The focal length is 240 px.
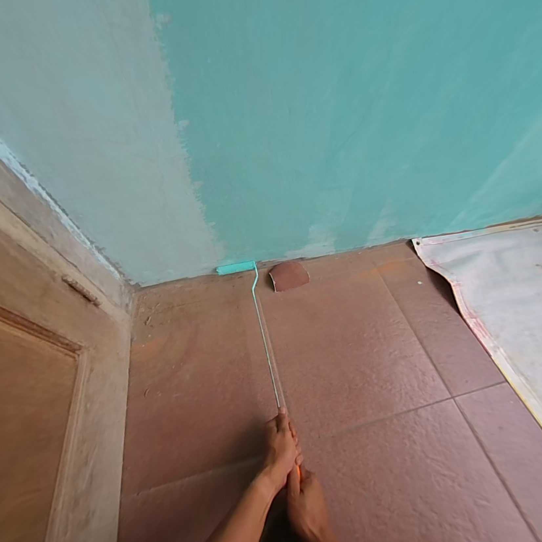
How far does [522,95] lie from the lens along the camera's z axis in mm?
476

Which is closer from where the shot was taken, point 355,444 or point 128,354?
point 355,444

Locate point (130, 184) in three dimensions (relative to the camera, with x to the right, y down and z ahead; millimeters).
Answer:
(-264, -162, 452)

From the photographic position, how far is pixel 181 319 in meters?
0.651

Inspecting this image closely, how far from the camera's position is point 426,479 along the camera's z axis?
47.2 centimetres

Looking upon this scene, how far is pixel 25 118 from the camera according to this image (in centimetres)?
33.7

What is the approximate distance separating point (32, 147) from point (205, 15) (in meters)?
0.314

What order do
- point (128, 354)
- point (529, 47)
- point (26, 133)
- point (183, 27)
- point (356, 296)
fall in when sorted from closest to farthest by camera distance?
point (183, 27)
point (26, 133)
point (529, 47)
point (128, 354)
point (356, 296)

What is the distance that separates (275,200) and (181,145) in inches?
8.62

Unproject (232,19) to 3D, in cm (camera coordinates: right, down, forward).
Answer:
(-5.0, -32.2, 30.8)

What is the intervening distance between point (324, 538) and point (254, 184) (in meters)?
0.606

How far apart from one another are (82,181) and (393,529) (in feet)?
2.732

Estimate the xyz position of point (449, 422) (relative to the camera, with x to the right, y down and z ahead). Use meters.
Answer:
(0.391, 0.333, 0.528)

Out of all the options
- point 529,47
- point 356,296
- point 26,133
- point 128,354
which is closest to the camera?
point 26,133

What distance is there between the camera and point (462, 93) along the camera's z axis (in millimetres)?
452

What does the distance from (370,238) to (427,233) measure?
20.8 centimetres

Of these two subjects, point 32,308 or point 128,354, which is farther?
point 128,354

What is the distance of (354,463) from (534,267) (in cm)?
77.5

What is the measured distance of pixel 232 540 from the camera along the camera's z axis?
322mm

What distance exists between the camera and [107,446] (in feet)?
1.455

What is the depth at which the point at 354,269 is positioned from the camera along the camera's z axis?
2.482ft

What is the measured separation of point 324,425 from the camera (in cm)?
52.5

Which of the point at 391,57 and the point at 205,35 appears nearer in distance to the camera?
the point at 205,35
